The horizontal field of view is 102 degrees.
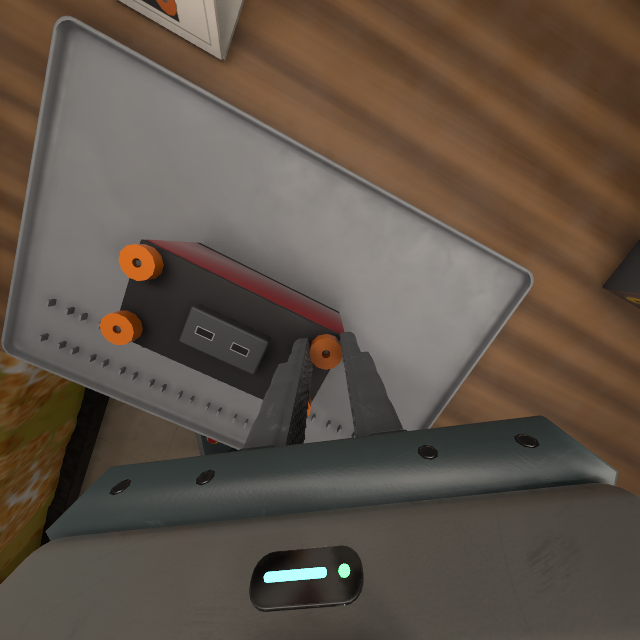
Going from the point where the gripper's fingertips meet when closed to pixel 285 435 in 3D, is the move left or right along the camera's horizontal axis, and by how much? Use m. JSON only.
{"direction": "left", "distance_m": 0.018}

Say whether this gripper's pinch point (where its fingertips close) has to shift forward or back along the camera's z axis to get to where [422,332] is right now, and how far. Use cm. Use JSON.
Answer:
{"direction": "forward", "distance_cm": 9.8}

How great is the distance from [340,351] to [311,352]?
2.2 cm

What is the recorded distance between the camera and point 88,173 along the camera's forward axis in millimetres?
267

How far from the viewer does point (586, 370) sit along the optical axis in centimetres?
31.8

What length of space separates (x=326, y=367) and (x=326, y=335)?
0.025m

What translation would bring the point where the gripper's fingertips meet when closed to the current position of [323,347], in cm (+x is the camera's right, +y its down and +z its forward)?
(-0.2, -0.3, -1.3)

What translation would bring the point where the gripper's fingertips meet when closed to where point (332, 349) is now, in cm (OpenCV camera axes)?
(0.5, -0.1, -1.2)

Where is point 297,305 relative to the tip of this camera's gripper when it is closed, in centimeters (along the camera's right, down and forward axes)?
(-2.6, -3.7, 2.6)

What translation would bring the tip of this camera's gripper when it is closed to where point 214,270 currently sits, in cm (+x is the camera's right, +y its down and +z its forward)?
(-9.1, -6.4, 0.1)

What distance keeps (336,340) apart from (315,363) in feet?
0.079

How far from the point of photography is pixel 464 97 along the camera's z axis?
246 mm

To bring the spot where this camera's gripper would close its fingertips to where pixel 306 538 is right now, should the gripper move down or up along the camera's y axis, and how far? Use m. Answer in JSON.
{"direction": "down", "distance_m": 0.018}

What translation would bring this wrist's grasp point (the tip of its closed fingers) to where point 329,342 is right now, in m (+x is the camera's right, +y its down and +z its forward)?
(0.002, -0.006, -0.014)

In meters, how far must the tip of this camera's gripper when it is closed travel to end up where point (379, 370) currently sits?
0.137

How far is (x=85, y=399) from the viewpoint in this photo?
112.2 cm

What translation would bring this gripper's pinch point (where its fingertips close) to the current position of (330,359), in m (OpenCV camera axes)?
(0.003, 0.007, -0.010)

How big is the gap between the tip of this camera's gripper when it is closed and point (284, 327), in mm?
38

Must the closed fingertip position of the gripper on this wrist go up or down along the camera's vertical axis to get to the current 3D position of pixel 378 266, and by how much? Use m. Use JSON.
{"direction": "up", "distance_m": 0.083}

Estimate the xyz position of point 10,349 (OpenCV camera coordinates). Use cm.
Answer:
(-37.8, 3.6, 31.2)
